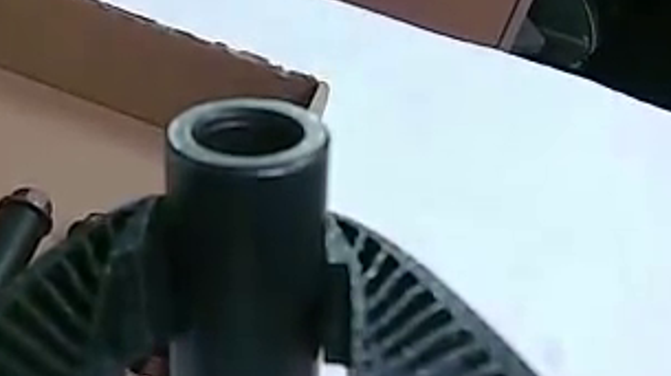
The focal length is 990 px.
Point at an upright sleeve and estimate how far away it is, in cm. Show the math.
Pixel: (247, 198)
Edge pixels: (172, 264), (324, 264)
Span in pixels = 324 − 172 = 152 px
True span ≈ 2.1 cm
Depth = focal length × true span / span in pixels = 990 × 2.1 / 152 = 13.7 cm
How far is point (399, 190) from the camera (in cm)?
44.6
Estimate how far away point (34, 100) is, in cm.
44.5
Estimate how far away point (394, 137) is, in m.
0.481
